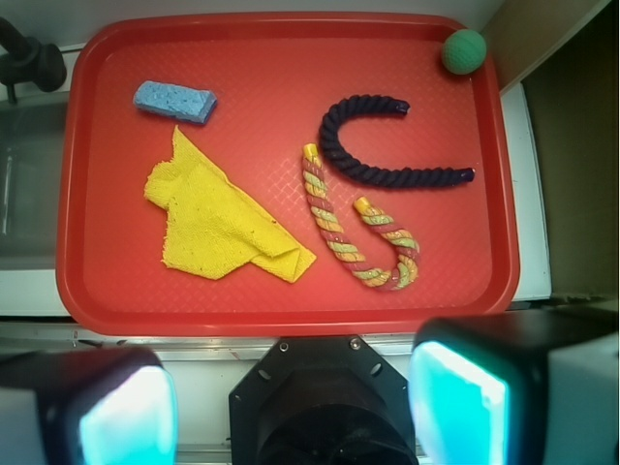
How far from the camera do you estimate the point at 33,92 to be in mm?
312

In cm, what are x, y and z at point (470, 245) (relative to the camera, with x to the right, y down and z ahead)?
(16.7, 0.8, 29.7)

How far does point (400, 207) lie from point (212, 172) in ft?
0.57

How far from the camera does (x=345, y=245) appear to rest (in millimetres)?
287

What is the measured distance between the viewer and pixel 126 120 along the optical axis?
29.6 cm

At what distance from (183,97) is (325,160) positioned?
142mm

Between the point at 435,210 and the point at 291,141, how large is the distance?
0.494 feet

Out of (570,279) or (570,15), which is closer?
(570,15)

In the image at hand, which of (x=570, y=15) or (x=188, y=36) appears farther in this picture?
(x=188, y=36)

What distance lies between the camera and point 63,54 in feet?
1.01

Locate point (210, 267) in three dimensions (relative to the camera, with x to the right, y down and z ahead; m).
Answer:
(-0.074, 0.027, 0.283)

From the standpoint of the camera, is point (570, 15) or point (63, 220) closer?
point (570, 15)

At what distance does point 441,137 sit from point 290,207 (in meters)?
0.16

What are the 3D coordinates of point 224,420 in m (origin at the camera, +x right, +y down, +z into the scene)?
(-0.063, 0.165, 0.280)

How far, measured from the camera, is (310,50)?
0.31 metres

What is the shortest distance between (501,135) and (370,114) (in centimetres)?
12.8

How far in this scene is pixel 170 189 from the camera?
28.2 cm

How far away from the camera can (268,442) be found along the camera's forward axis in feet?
0.64

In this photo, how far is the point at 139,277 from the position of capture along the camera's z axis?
0.29 m

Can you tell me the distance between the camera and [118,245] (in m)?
0.29

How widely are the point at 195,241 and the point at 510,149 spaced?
0.32m
